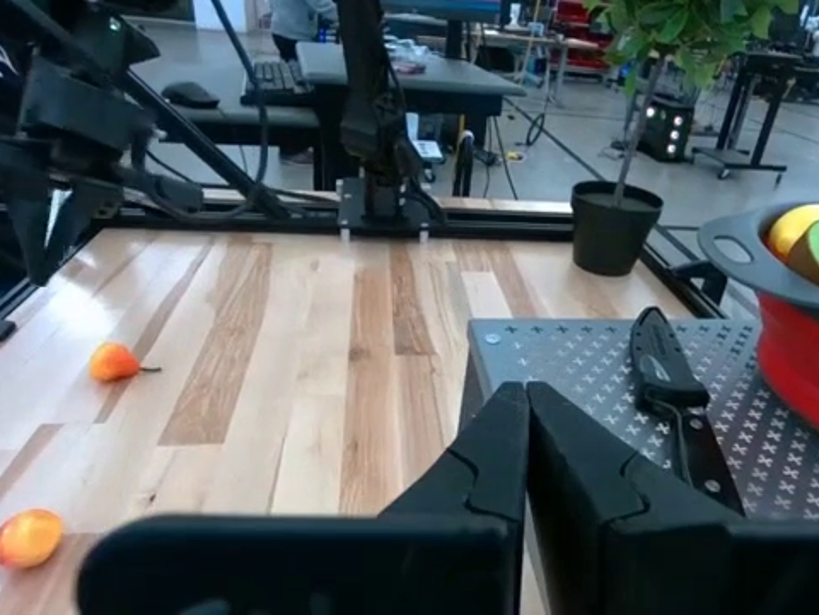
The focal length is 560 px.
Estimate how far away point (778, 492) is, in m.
0.234
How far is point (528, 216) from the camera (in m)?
0.861
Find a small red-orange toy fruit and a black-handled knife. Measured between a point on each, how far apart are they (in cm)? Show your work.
Small red-orange toy fruit: at (26, 537), depth: about 30.3 cm
Black-handled knife: at (671, 393), depth: about 26.9 cm
Offset across the image: about 35.3 cm
Depth offset = 30.3 - 26.9 = 3.4 cm
Straight-line distance = sqrt(offset across the image^2 + depth offset^2) = sqrt(35.3^2 + 3.4^2) = 35.5 cm
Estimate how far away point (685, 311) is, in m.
0.674
